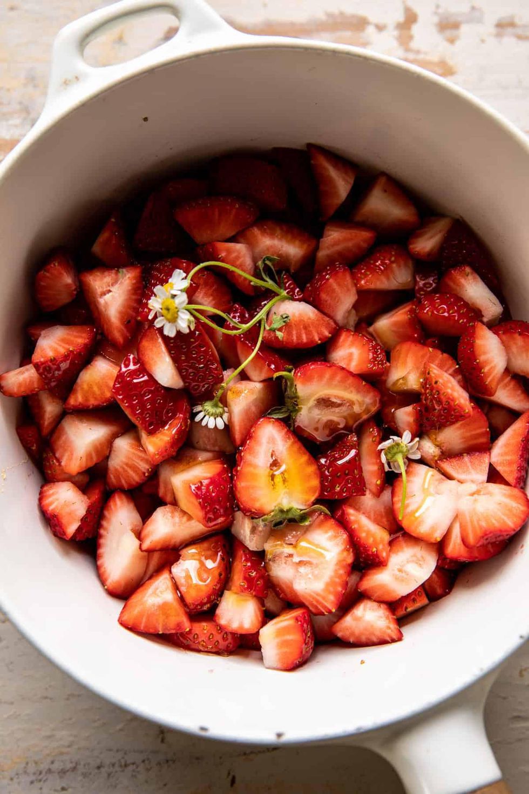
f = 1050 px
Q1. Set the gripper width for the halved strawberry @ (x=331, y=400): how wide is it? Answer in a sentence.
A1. Edge to edge, the halved strawberry @ (x=331, y=400) spans 33 mm.

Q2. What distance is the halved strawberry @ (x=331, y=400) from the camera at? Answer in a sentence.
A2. The z-distance from the camera to the halved strawberry @ (x=331, y=400) is 450 mm.

